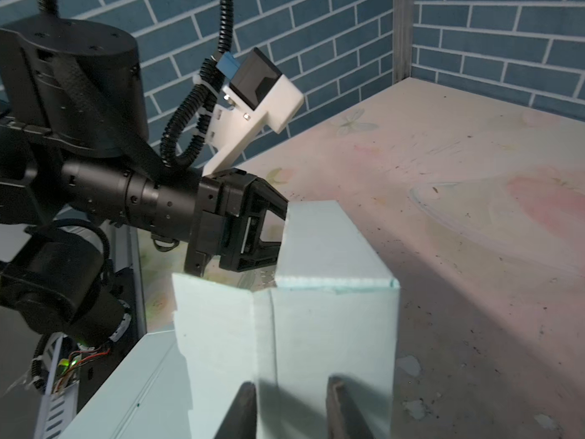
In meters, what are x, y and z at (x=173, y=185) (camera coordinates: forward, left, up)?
(0.207, 0.087, 0.023)

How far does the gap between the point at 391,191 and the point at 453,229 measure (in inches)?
4.24

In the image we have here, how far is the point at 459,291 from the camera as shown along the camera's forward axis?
12.23 inches

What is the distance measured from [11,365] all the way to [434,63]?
0.961 m

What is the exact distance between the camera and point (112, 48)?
16.2 centimetres

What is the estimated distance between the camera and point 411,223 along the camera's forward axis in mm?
393

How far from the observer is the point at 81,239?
31.4 centimetres

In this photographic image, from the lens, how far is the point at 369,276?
0.087 m

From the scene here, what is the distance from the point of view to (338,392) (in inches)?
3.33

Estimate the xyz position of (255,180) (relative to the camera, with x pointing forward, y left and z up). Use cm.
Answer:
(21.5, 2.8, 2.7)

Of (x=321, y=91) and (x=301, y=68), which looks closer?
(x=301, y=68)

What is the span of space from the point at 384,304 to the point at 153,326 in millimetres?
375

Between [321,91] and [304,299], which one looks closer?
[304,299]

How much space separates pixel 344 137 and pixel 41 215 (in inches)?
20.19

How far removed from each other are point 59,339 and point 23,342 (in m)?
0.076

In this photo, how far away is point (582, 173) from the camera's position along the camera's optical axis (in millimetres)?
388

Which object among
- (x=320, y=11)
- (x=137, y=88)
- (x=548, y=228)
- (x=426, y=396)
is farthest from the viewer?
(x=320, y=11)

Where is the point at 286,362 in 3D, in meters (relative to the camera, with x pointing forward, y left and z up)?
(0.088, 0.002, -0.043)

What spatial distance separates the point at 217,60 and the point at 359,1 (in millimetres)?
582

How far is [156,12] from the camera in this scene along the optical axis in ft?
1.595

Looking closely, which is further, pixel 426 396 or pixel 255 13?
pixel 255 13

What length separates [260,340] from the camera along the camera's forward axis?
86 millimetres

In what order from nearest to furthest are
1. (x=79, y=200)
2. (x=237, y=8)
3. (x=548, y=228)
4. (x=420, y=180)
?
(x=79, y=200) < (x=548, y=228) < (x=420, y=180) < (x=237, y=8)
